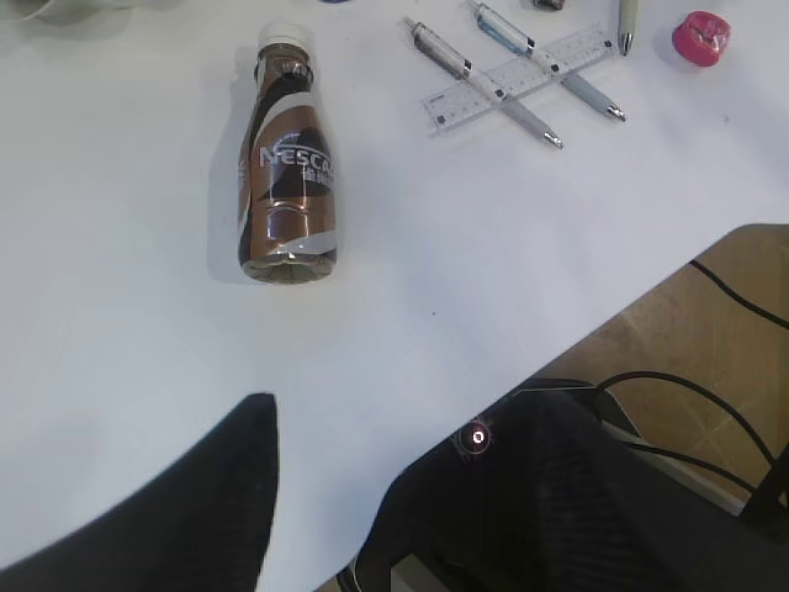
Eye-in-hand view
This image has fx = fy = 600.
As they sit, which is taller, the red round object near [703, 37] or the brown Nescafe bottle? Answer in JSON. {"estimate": "brown Nescafe bottle"}
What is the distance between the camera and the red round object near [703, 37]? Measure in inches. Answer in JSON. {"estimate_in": 18.6}
